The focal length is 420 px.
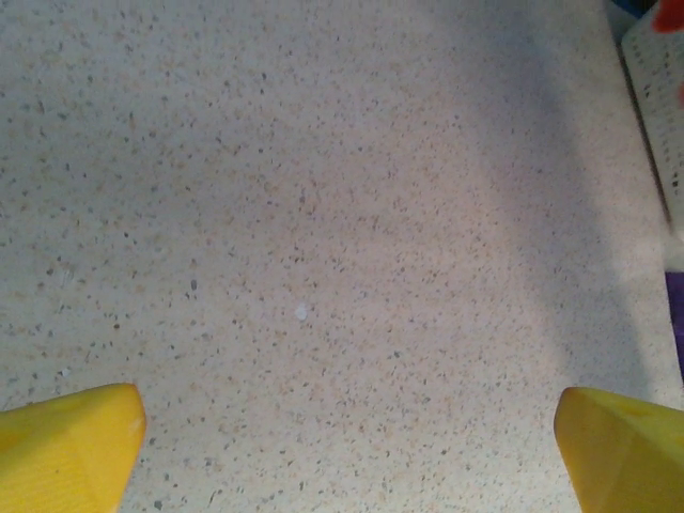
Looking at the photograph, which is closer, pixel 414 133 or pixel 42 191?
pixel 42 191

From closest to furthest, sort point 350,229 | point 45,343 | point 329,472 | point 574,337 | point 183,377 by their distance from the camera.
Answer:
1. point 45,343
2. point 183,377
3. point 329,472
4. point 350,229
5. point 574,337

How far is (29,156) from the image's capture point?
195 millimetres

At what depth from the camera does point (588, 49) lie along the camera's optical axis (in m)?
0.50

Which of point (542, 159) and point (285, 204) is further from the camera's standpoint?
point (542, 159)

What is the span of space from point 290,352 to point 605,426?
0.599 feet

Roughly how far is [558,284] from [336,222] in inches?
9.05

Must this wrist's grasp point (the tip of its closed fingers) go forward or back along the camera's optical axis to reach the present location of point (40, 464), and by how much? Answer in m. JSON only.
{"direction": "back", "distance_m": 0.028}

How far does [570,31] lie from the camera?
482mm

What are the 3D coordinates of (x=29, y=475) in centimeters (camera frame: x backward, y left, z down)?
(-6.3, 4.8, 3.3)

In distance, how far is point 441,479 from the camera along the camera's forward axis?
27.2 centimetres

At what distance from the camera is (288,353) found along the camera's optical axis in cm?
23.8

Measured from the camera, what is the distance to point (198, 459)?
205 millimetres

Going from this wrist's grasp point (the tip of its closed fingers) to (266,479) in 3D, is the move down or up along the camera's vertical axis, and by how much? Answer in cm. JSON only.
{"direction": "down", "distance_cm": 8.4}

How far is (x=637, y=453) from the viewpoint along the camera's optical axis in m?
0.07

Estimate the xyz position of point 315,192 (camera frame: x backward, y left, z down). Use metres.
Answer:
(-0.268, 0.017, -0.040)

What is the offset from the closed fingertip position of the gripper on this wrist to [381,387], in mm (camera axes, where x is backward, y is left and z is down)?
(-170, -23, 49)

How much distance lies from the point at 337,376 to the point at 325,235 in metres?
0.09

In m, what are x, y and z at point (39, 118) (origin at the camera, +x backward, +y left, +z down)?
(-0.200, 0.147, -0.067)

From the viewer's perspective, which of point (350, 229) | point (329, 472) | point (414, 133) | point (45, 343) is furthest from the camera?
point (414, 133)

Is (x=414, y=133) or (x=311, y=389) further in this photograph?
(x=414, y=133)

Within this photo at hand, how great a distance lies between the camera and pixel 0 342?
177 mm

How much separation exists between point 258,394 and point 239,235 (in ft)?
0.29

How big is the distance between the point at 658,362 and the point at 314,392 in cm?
40.0

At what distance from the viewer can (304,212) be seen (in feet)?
0.86

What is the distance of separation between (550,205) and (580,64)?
0.686 feet

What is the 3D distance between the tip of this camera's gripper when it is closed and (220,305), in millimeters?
148
